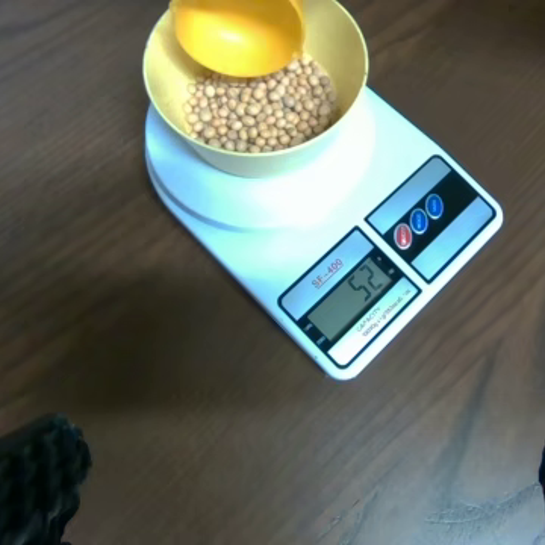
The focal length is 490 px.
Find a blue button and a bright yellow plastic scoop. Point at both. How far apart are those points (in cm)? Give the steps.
Blue button: at (433, 203), depth ≈ 30.4 cm
Bright yellow plastic scoop: at (239, 35), depth ≈ 26.5 cm
Difference in the image plane ≈ 14.3 cm
Depth difference = 30.4 − 26.5 = 3.9 cm
Total distance = √(difference in the image plane² + depth difference²) = √(14.3² + 3.9²) = 14.8 cm
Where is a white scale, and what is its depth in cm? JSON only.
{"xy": [342, 236], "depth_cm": 29.4}
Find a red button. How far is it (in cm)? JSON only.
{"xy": [403, 233], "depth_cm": 29.8}
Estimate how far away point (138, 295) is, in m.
0.30
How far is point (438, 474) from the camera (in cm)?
27.1
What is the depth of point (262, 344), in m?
0.29
